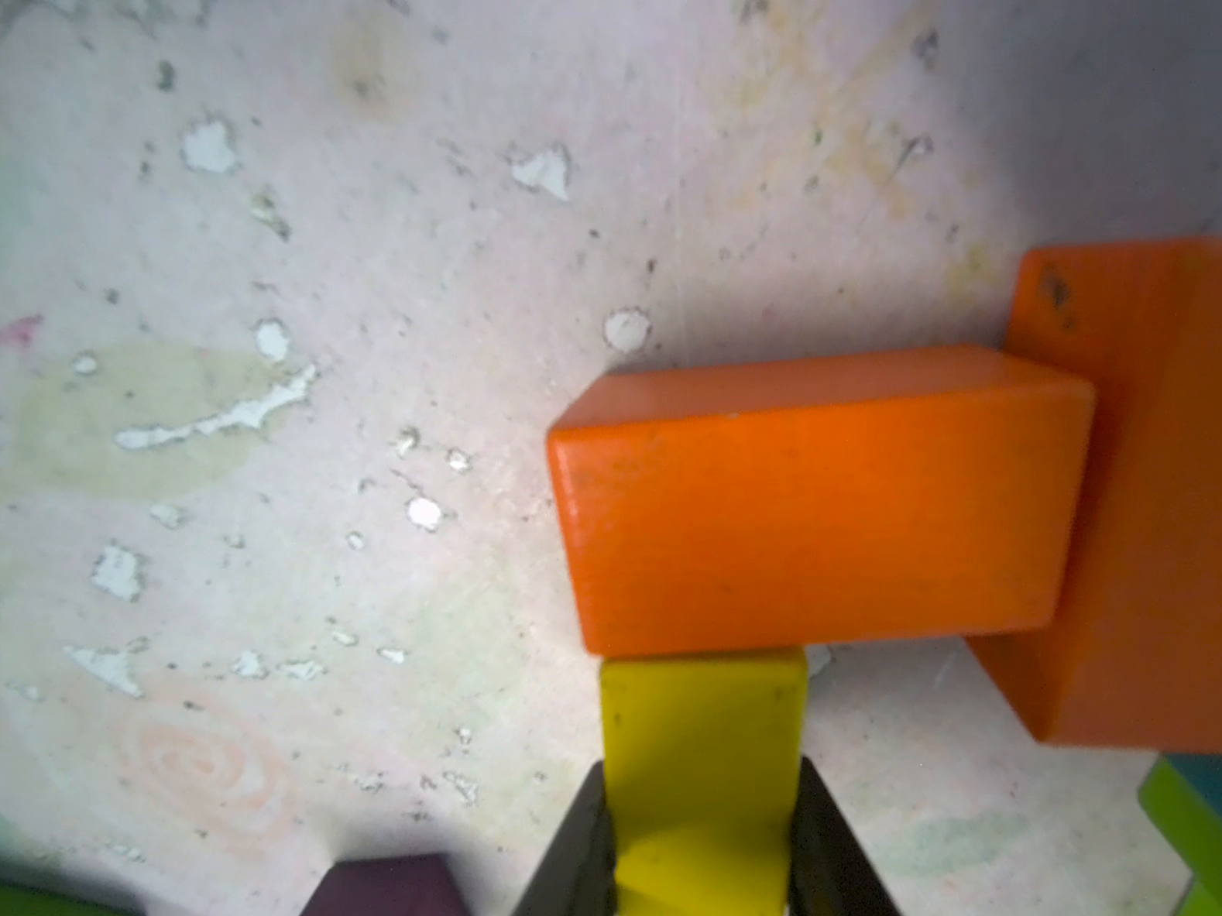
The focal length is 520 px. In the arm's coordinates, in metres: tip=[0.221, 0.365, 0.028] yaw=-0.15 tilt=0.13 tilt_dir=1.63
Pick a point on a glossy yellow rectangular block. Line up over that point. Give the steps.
Glossy yellow rectangular block: pixel (701, 718)
Where the gripper would land: (686, 772)
Offset right in the image ≈ 0.002 m
Offset up in the image ≈ 0.026 m
Image right, in the arm's axes = (cos(yaw), sin(yaw)) = (cos(-0.15), sin(-0.15)) = (0.989, -0.149)
Image up, in the arm's axes = (-sin(yaw), cos(yaw)) = (0.149, 0.989)
Move = offset right × image right + offset up × image up = 0.002 × (0.989, -0.149) + 0.026 × (0.149, 0.989) = (0.006, 0.025) m
New position = tip + move = (0.221, 0.365) + (0.006, 0.025) = (0.227, 0.390) m
Distance to move = √(0.006² + 0.025²) = 0.026 m
Lined up before moving (within 0.02 m)? 0.026 ≥ 0.02, so no
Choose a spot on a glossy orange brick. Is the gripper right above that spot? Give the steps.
Glossy orange brick: pixel (814, 497)
Where the gripper would land: (686, 772)
Offset right in the image ≈ 0.015 m
Offset up in the image ≈ 0.057 m
Image right, in the arm's axes = (cos(yaw), sin(yaw)) = (cos(-0.15), sin(-0.15)) = (0.989, -0.149)
Image up, in the arm's axes = (-sin(yaw), cos(yaw)) = (0.149, 0.989)
Move = offset right × image right + offset up × image up = 0.015 × (0.989, -0.149) + 0.057 × (0.149, 0.989) = (0.023, 0.054) m
New position = tip + move = (0.221, 0.365) + (0.023, 0.054) = (0.244, 0.419) m
Distance to move = √(0.023² + 0.054²) = 0.059 m
Lined up (within 0.02 m)? 0.059 ≥ 0.02, so no
